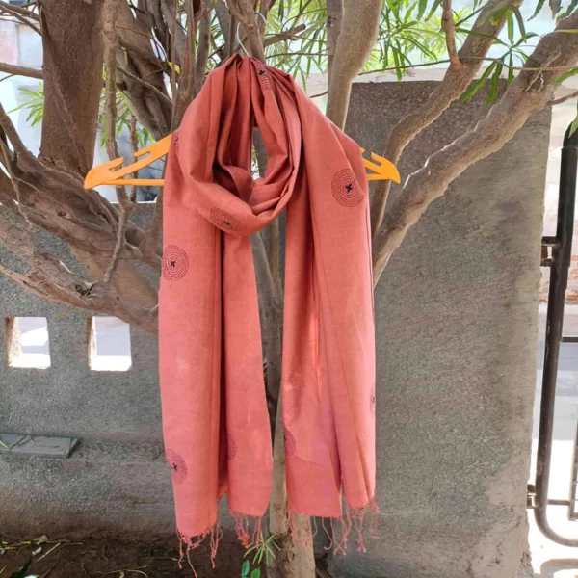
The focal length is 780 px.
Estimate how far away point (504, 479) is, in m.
1.502
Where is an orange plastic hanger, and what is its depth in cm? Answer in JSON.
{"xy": [163, 146], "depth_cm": 103.6}
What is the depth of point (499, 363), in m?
1.457
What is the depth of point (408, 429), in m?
1.512
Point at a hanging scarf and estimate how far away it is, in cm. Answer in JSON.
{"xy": [232, 314], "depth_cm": 104.6}
